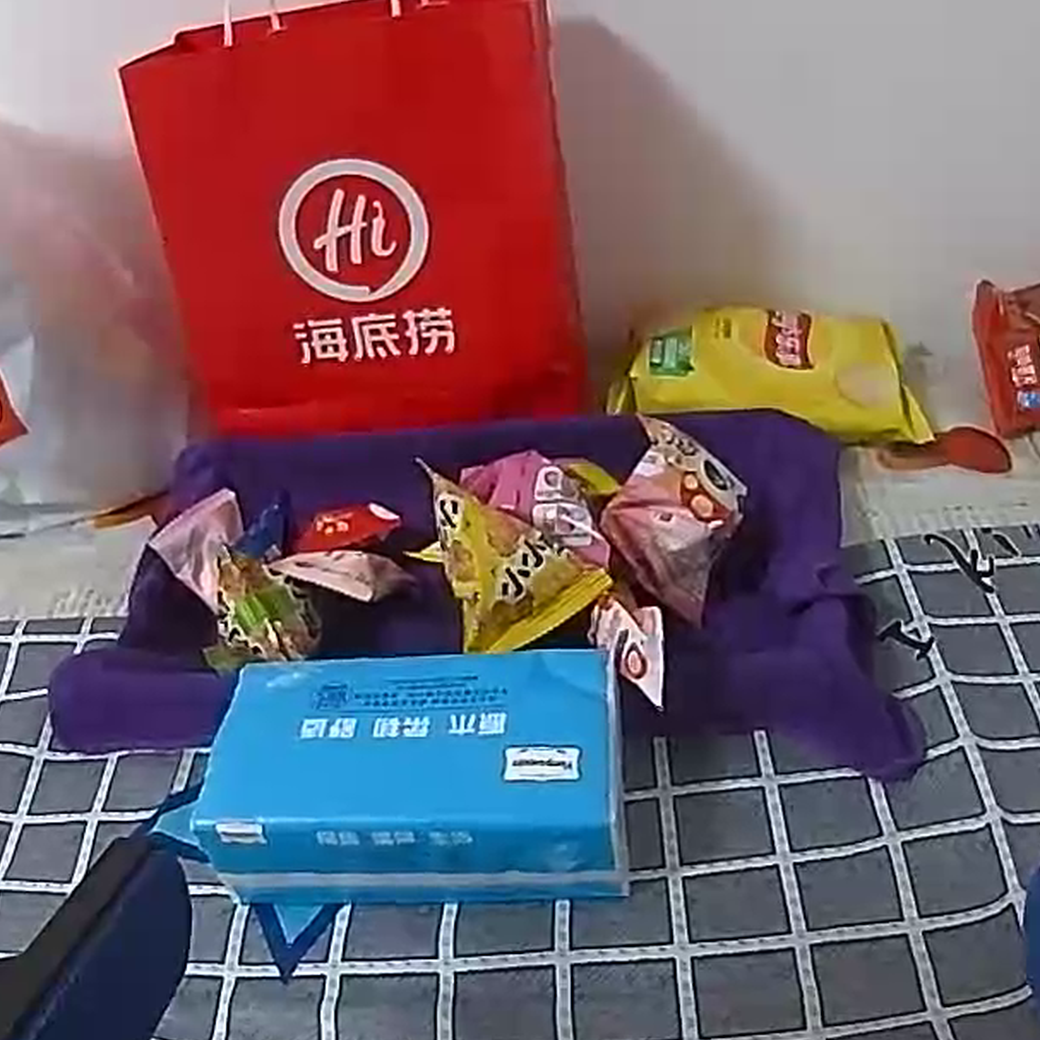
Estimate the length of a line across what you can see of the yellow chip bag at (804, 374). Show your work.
Real span ≈ 16.6 cm
Endpoints: (633, 358), (904, 384)
Span in the image = √((904 - 633)² + (384 - 358)²) = 272 px
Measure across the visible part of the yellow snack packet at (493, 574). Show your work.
Real span ≈ 5.2 cm
Endpoints: (463, 631), (522, 523)
Span in the image = √((522 - 463)² + (631 - 523)²) = 123 px
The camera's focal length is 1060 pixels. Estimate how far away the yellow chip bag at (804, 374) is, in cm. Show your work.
Distance = focal length × real span / span in the image = 1060 × 16.6 / 272 = 64.7 cm
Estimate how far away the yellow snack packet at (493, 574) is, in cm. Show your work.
Distance = focal length × real span / span in the image = 1060 × 5.2 / 123 = 44.8 cm
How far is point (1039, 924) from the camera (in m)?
0.107
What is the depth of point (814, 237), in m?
0.677
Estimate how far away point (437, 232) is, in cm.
55.2
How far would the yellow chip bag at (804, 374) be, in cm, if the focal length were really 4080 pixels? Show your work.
Distance = focal length × real span / span in the image = 4080 × 16.6 / 272 = 249.0 cm
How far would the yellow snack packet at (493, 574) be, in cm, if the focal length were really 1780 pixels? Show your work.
Distance = focal length × real span / span in the image = 1780 × 5.2 / 123 = 75.3 cm
